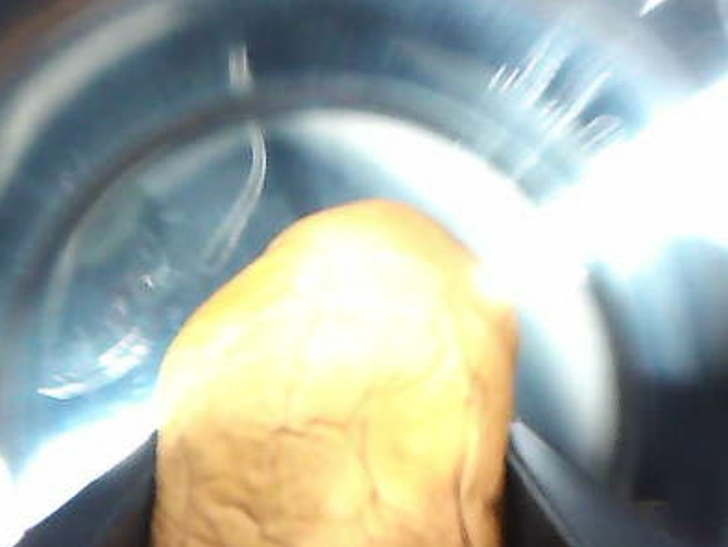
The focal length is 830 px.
1. camera to the spot at (509, 226) distance pls
In millimeters, please. No need to be exact. Format: JSON
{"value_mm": 172}
2. what depth is the spot at (315, 143) at
In millimeters, please. No need to be exact. Format: JSON
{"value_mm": 175}
3. Depth to the spot at (693, 263), please. In millimeters, please. No need to be exact. Format: JSON
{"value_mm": 153}
4. What's the depth to the spot at (135, 28), in millimeters? No need to be exact. Format: JSON
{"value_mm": 161}
5. Checking: how far is the spot at (643, 316) from my camera right now, in millimeters? No need to be exact. Format: JSON
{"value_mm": 164}
6. At what distance from the camera does the spot at (91, 279) appear, in millimeters? No need to be exact. Format: JSON
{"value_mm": 174}
7. What is the distance between the camera and the spot at (477, 248), in millimeters? No need to be exact. Format: JSON
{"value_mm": 170}
